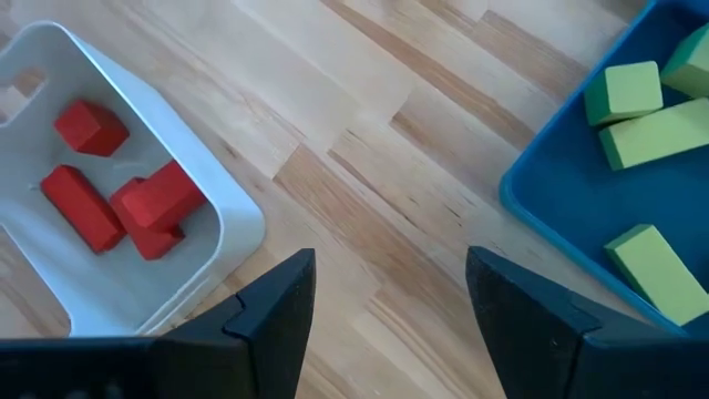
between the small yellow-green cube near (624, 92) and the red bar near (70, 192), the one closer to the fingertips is the small yellow-green cube.
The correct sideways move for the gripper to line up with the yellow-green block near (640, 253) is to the right.
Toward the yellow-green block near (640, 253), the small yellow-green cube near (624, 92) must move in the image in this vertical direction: down.
